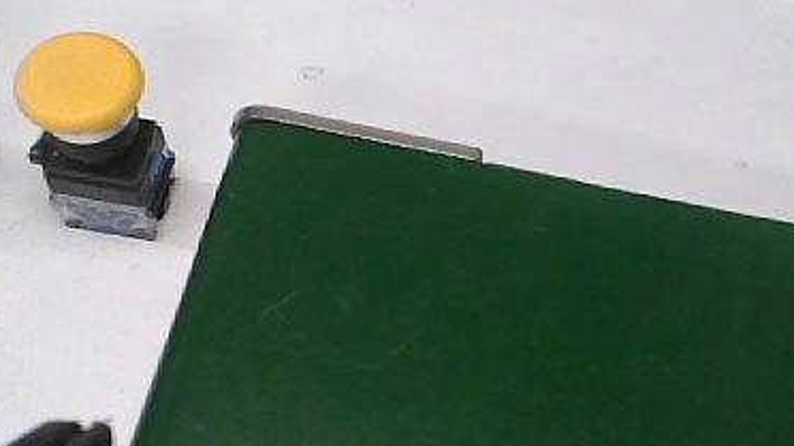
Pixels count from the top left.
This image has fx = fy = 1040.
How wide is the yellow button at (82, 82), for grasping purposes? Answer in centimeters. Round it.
approx. 4 centimeters

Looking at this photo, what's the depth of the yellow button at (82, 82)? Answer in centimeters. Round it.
approx. 32 centimeters

